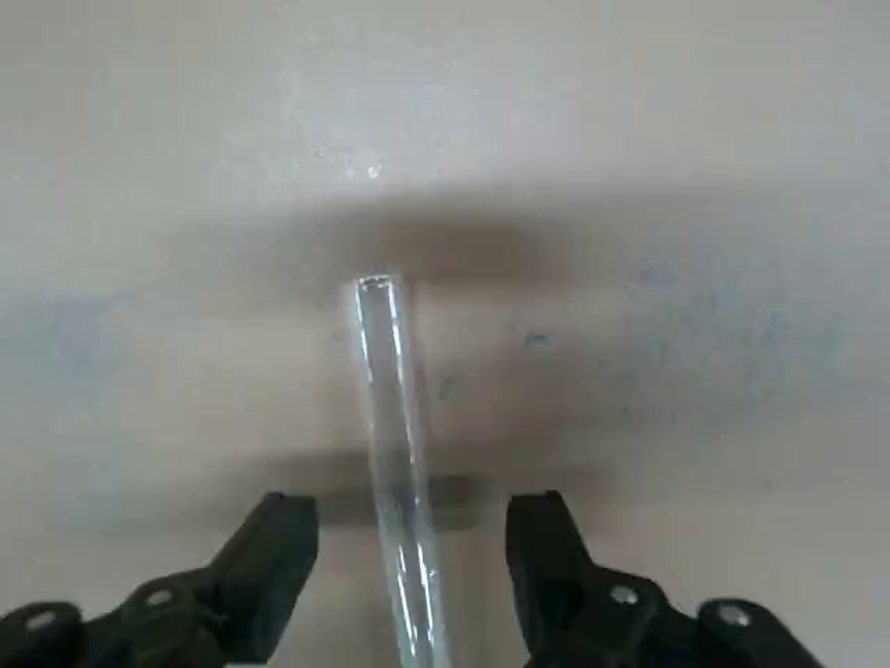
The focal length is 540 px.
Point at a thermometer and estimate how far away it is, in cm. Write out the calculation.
Position in the image: (397, 459)
Edges: (371, 475), (425, 469)
Apparent size = sqrt((425 - 371)**2 + (475 - 469)**2) = 54 px
Actual size ~ 1.8 cm
Depth = focal length * actual size / apparent size = 540 * 1.8 / 54 = 18.0 cm
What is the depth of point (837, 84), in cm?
15.2
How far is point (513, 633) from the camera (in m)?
0.19
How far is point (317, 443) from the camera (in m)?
0.18
